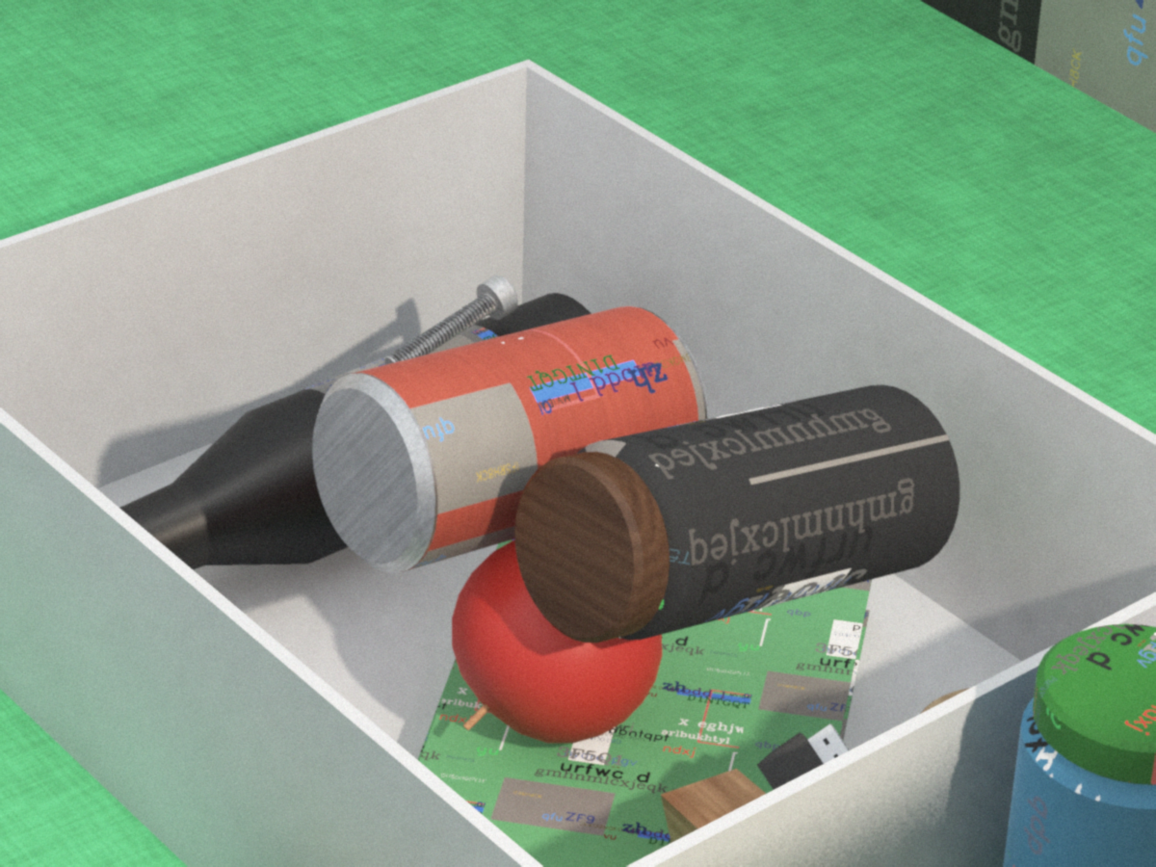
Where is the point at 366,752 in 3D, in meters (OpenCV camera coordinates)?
(-0.061, 0.092, 0.961)

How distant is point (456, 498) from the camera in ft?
3.456

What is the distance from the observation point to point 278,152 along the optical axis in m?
1.245

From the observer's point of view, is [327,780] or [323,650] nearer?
[327,780]

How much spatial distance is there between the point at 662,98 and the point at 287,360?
31.9cm

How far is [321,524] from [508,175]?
20.2 centimetres

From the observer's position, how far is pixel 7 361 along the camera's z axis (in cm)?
120.6

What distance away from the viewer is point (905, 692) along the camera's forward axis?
3.840 feet

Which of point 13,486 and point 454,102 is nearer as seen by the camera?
point 13,486

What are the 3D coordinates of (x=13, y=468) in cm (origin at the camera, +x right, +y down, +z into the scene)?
(-18.5, 1.2, 109.2)

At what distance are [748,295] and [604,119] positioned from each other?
94 mm

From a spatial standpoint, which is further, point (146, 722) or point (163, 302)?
point (163, 302)

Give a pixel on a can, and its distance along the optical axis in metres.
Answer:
(487, 429), 1.061 metres

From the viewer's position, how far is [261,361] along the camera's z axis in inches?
50.71

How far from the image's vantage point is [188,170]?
1.477 m

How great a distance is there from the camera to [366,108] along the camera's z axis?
153.0 cm

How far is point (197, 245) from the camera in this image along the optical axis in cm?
124.0

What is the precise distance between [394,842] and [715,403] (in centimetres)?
35.9
